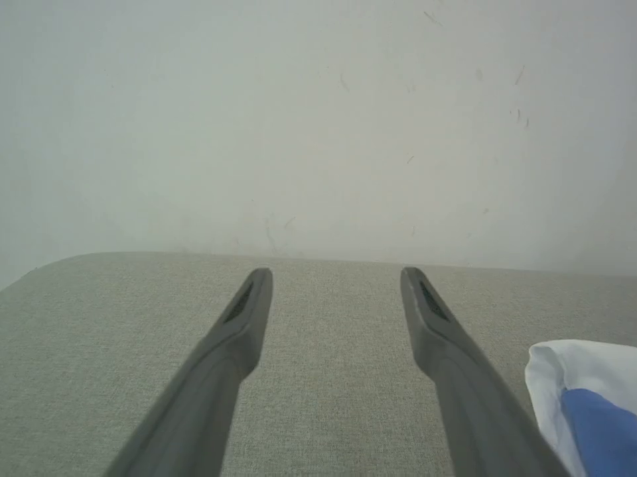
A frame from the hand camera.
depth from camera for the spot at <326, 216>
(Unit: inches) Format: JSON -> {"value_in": 22.9}
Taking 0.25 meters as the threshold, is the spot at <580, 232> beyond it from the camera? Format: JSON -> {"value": true}
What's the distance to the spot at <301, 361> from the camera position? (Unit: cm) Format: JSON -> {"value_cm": 27.2}
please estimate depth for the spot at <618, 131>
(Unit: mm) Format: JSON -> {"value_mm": 487}
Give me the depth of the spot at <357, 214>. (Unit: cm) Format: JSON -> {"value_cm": 57.6}
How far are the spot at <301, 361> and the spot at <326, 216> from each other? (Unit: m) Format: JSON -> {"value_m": 0.340}
